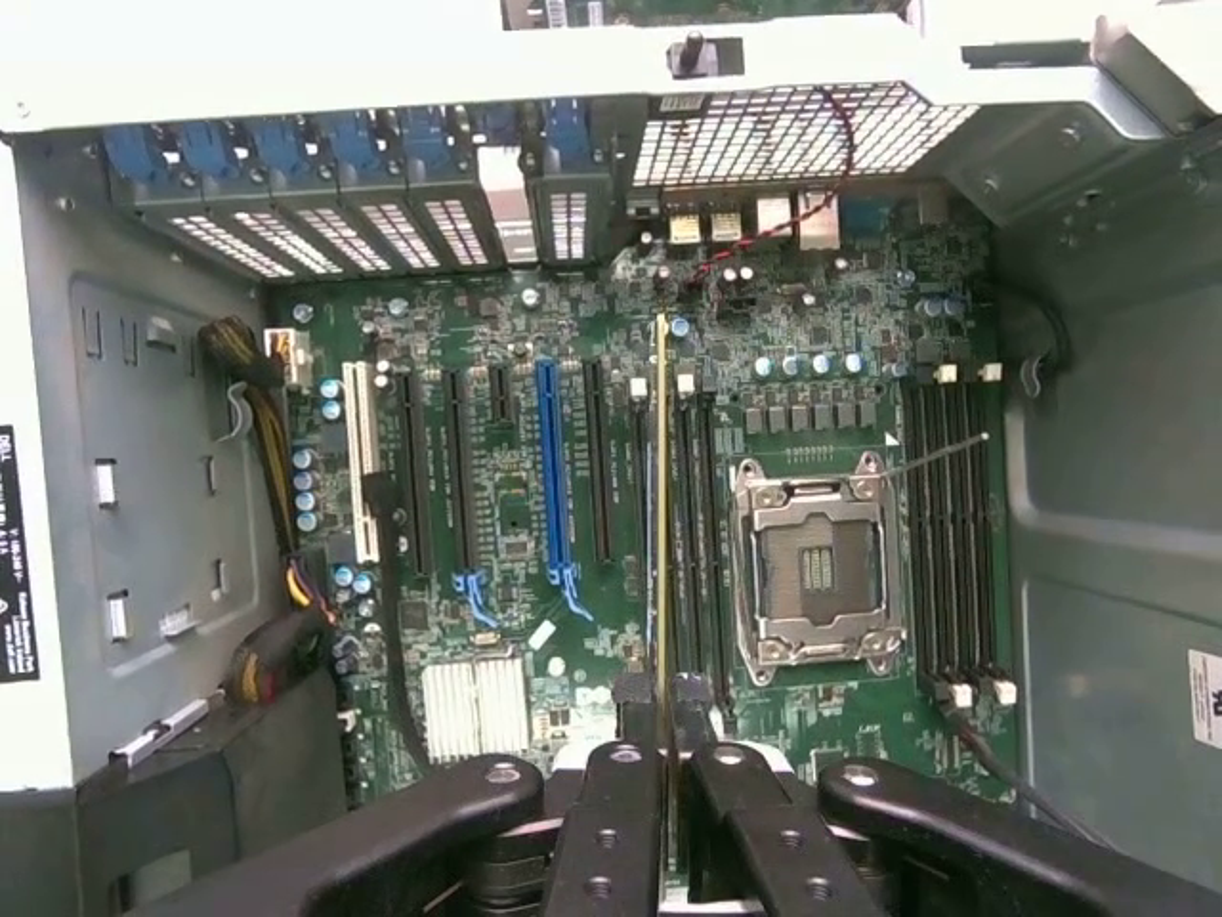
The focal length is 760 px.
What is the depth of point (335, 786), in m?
0.303
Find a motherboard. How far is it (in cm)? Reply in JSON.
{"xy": [833, 583], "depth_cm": 33.9}
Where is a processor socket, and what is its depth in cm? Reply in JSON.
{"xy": [816, 539], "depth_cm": 33.8}
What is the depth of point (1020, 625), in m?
0.340
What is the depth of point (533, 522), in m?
0.335
